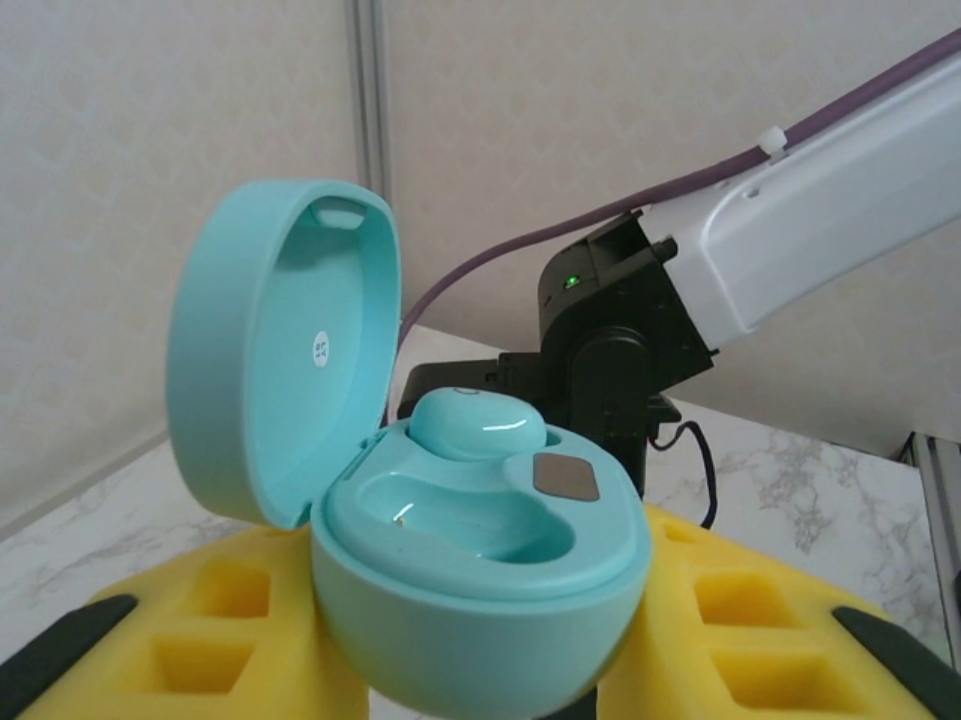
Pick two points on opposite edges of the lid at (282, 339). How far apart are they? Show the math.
Physical size ≈ 3.6 cm
Edge pixels: (252, 521), (309, 182)
Apparent size = √((309 - 252)² + (521 - 182)²) = 344 px
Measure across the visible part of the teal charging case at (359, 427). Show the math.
Physical size ≈ 5.9 cm
Edge pixels: (196, 245), (591, 685)
Apparent size = √((591 - 196)² + (685 - 245)²) = 591 px
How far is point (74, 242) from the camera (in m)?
0.513
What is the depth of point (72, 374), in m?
0.547
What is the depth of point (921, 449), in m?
0.628
